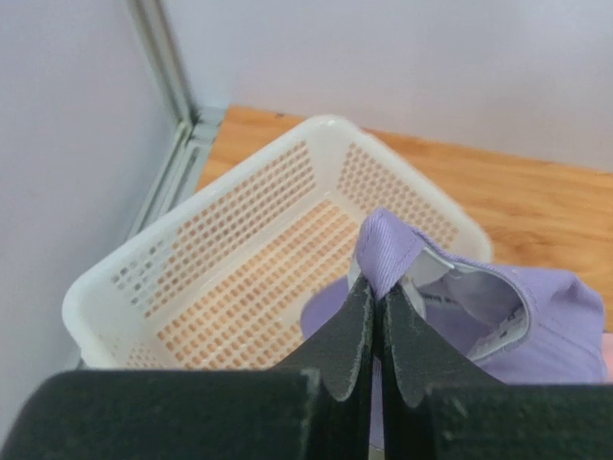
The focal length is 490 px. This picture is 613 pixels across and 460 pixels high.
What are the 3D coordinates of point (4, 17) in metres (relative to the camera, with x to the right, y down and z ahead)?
(-0.235, -0.168, 0.418)

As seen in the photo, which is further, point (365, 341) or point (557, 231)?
point (557, 231)

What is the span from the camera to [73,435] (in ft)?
0.112

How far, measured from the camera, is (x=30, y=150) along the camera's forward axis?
1.558 feet

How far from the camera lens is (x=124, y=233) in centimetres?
64.8

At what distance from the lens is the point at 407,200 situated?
1.788 ft

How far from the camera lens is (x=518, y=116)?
60.1 cm

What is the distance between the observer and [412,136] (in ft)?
2.250

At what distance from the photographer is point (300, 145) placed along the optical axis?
1.860 feet

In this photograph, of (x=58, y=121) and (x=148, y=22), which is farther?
(x=148, y=22)

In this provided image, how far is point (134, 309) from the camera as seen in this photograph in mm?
535

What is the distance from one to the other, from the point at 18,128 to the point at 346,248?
34.5 centimetres

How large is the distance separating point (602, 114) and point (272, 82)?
1.415ft

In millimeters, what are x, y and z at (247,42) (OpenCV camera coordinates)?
(-71, -233, 616)

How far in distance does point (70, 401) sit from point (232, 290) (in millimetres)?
548

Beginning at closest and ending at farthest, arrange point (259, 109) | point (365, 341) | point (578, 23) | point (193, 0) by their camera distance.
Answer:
point (365, 341)
point (578, 23)
point (193, 0)
point (259, 109)

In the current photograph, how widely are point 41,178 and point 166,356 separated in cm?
21.3
